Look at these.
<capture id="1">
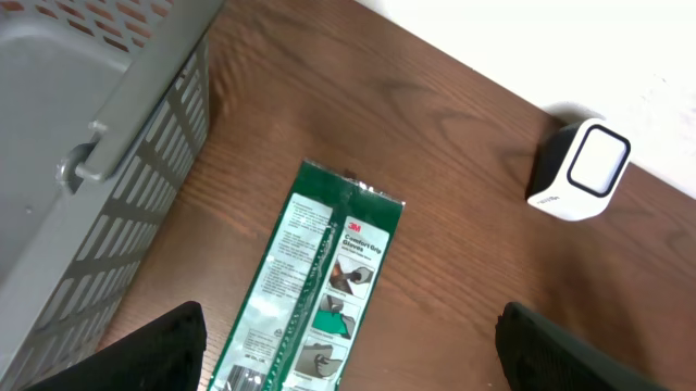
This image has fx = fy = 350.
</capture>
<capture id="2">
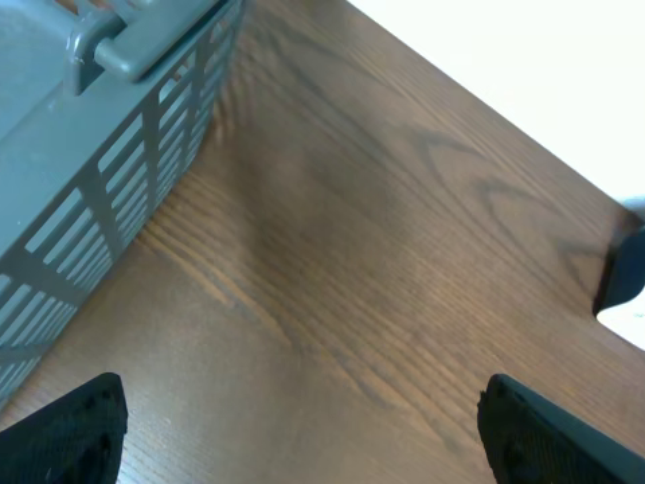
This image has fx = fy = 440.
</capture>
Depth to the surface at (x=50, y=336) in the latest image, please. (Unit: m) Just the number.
0.255

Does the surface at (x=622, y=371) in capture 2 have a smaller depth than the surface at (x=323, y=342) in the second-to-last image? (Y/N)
N.

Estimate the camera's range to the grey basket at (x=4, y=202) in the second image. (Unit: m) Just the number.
0.089

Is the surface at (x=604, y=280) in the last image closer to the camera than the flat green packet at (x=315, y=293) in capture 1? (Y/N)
N.

